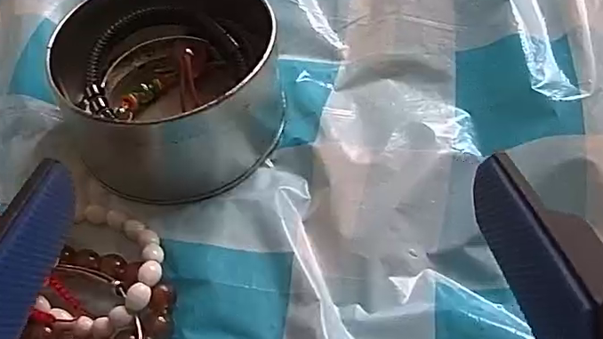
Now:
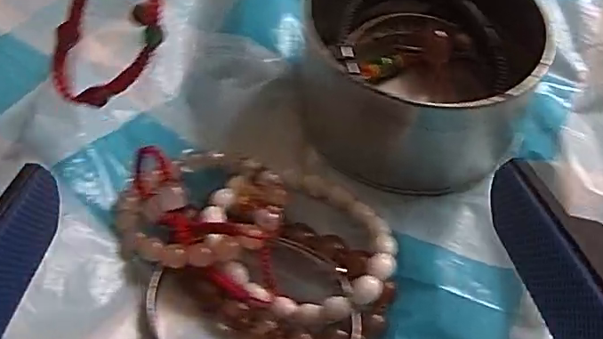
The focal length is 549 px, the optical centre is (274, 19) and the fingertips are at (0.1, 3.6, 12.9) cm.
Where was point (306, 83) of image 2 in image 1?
[71, 125]
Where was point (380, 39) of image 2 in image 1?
[138, 68]
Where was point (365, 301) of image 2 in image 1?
[139, 306]
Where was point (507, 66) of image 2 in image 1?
[245, 65]
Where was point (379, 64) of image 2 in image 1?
[139, 92]
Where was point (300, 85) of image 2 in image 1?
[70, 128]
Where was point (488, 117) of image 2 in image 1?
[226, 117]
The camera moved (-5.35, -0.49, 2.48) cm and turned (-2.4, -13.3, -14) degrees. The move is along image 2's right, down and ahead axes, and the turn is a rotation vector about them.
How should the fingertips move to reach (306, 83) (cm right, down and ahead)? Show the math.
Match in image 1: (71, 125)
Lens distortion: too large to triangulate
Depth by eye ≈ 20.8 cm
Right of the camera = (x − centre x) × depth ÷ focal length = (306 − 274) × 20.8 ÷ 549 = 1.2 cm
Down from the camera = (y − centre y) × depth ÷ focal length = (83 − 19) × 20.8 ÷ 549 = 2.4 cm
Offset = (right, down, depth) − fingertips = (1.2, 2.4, 20.8) − (0.1, 3.6, 12.9) = (1.1, -1.2, 7.9) cm
Between the fingers? no
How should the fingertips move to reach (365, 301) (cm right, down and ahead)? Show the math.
Match in image 1: (139, 306)
Lens distortion: too large to triangulate
Depth by eye ≈ 14.5 cm
Right of the camera ≈ 2.7 cm
Down from the camera ≈ 8.3 cm
Offset = (right, down, depth) − fingertips = (2.7, 8.3, 14.5) − (0.1, 3.6, 12.9) = (2.6, 4.7, 1.6) cm
Between the fingers? no
